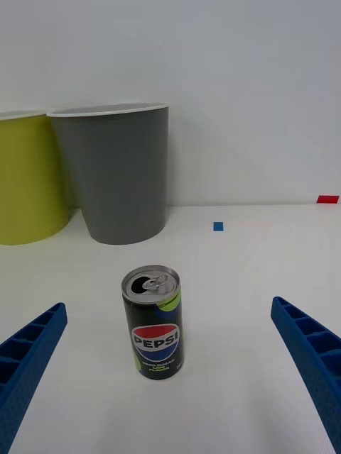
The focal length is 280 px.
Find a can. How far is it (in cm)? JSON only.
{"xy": [153, 323], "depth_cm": 23.6}
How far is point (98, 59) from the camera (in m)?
0.53
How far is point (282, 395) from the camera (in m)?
0.25
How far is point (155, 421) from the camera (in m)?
0.24
